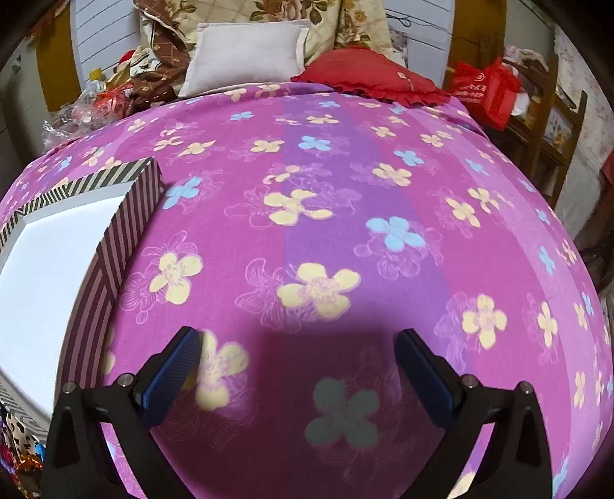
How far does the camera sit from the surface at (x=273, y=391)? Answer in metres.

0.098 m

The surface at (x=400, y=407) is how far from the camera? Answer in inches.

3.6 in

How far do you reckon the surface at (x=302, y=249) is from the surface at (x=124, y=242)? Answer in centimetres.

12.6 cm

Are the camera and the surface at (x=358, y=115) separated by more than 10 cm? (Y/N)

Y

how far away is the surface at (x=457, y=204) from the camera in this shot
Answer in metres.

0.183 m

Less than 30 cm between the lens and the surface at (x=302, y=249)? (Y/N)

Y

